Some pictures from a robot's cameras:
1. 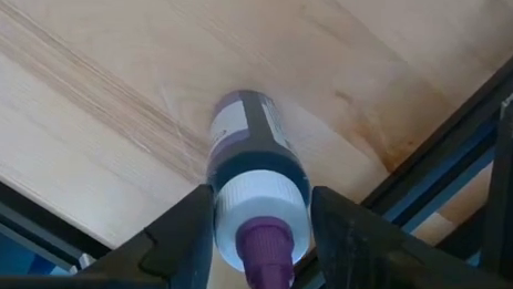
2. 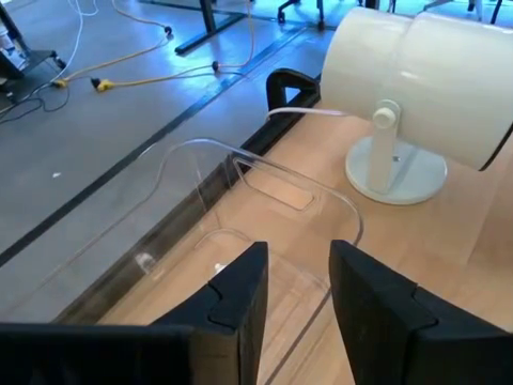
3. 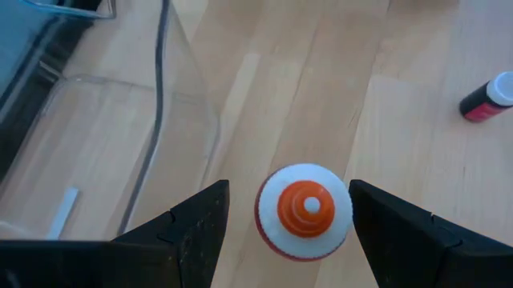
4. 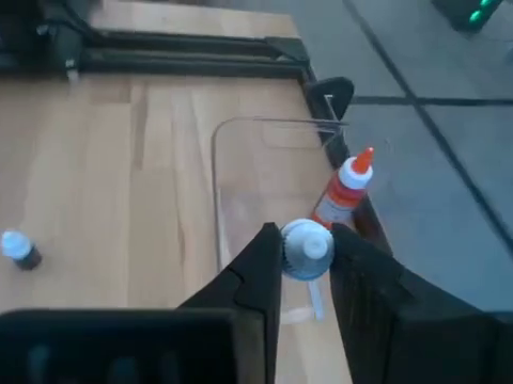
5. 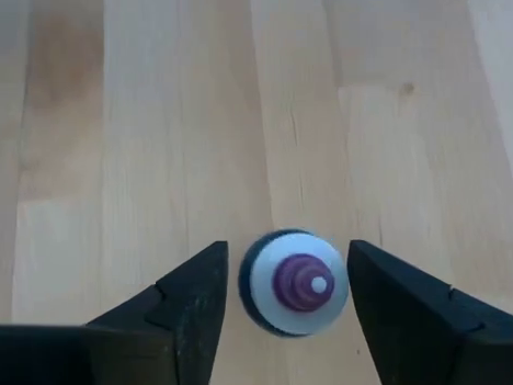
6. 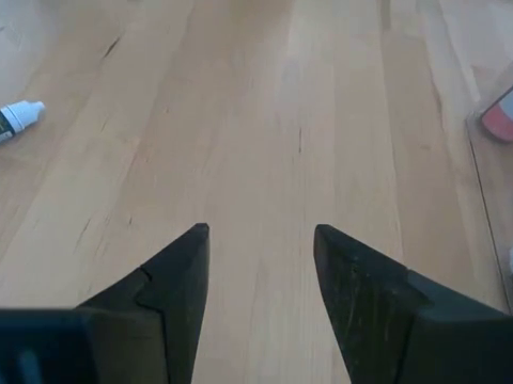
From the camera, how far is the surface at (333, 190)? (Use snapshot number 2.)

The scene depth at the surface at (333, 190) is 0.375 metres.

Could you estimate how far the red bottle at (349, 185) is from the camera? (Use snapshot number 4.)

Relative to the camera, the red bottle at (349, 185) sits at a depth of 0.275 metres.

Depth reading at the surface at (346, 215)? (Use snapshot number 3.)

The distance from the camera to the surface at (346, 215) is 0.074 metres.

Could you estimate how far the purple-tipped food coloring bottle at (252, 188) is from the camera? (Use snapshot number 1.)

The purple-tipped food coloring bottle at (252, 188) sits 0.090 metres from the camera.

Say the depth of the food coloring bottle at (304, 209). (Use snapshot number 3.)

Looking through the camera, the food coloring bottle at (304, 209) is about 0.071 metres away.

